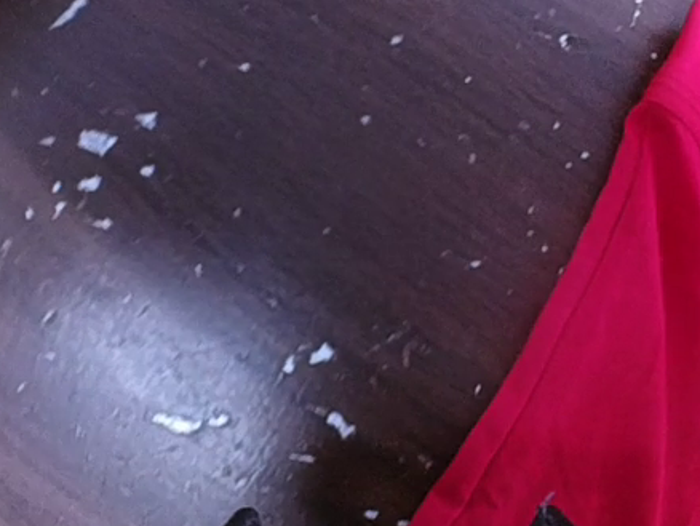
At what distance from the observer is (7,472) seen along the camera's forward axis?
4.64 inches

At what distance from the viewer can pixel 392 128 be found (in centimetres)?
11.4

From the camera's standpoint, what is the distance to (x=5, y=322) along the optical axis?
11.8 centimetres

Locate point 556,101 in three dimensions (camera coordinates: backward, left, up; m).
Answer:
(-0.113, -0.047, 0.037)

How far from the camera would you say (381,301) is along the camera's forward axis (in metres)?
0.114

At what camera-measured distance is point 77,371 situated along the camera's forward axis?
11.7cm

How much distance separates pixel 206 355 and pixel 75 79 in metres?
0.074

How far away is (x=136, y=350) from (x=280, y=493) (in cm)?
4.6

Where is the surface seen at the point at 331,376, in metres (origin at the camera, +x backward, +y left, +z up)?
(-0.115, 0.004, -0.024)

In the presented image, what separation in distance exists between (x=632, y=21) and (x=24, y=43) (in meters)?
0.156

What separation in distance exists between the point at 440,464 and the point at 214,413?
51 mm

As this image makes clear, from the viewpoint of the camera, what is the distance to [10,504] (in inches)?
4.64

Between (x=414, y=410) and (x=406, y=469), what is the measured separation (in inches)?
0.55

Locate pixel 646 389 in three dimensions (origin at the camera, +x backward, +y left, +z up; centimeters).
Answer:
(-10.8, -6.6, -2.9)

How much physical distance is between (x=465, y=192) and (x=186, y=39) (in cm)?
7.4

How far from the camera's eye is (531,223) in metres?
0.113

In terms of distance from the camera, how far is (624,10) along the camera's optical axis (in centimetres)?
11.2

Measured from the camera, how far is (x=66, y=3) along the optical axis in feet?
0.384
